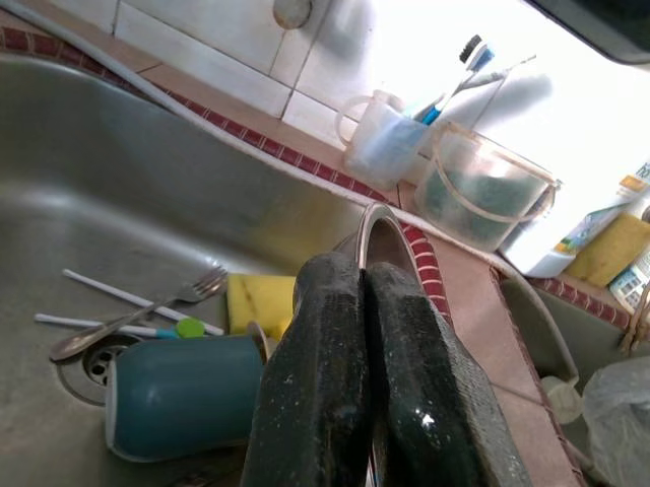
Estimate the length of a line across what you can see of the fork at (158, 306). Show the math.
True size ≈ 17.2 cm
Endpoints: (51, 359), (227, 274)
Size in pixels = √((227 - 51)² + (359 - 274)²) = 195 px
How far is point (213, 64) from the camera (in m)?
0.42
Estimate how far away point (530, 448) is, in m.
0.23
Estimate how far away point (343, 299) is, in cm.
7.2
